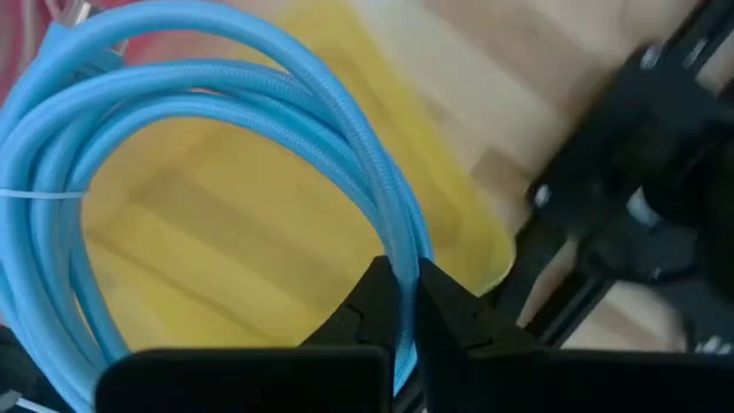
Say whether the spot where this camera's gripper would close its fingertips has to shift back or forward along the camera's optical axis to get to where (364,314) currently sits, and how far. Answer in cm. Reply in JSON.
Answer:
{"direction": "back", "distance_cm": 4.1}

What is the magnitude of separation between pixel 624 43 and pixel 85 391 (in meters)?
0.333

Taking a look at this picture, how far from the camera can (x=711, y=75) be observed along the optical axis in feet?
0.782

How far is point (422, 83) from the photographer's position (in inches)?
9.79

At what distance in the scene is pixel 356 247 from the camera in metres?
0.260

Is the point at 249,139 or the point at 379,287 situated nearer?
the point at 379,287

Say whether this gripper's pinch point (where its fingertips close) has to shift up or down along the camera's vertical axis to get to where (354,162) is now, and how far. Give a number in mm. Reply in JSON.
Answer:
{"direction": "up", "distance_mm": 31}

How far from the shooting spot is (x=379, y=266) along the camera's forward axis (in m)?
0.095

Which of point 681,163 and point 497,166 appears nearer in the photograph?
point 681,163

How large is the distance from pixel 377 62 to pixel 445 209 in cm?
11.2

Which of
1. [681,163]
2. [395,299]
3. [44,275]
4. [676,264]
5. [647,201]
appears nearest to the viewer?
[395,299]

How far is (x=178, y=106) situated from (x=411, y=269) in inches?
3.10

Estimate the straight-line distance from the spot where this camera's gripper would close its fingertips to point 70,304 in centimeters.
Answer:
10.3

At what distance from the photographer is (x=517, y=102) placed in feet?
0.832

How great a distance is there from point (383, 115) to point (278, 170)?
3.15 inches

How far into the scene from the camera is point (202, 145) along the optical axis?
24.4 centimetres

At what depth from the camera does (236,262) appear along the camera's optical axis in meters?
0.262

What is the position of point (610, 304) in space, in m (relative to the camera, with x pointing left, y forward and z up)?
(-0.172, 0.261, -0.068)

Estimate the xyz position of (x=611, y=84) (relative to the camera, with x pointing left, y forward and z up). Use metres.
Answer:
(-0.158, 0.237, 0.080)

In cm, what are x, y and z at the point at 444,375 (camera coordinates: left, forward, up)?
(-1.4, 6.7, -3.0)

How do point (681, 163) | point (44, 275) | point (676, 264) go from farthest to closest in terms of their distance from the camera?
point (676, 264) > point (681, 163) > point (44, 275)

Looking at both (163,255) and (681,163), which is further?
(163,255)

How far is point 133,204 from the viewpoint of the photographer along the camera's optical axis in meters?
0.255

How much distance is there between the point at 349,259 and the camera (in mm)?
261

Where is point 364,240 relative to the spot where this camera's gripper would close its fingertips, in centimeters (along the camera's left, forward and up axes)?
(1.3, 15.0, -0.3)

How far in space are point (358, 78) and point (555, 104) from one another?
137 millimetres

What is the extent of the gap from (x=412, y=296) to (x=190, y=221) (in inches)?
8.34
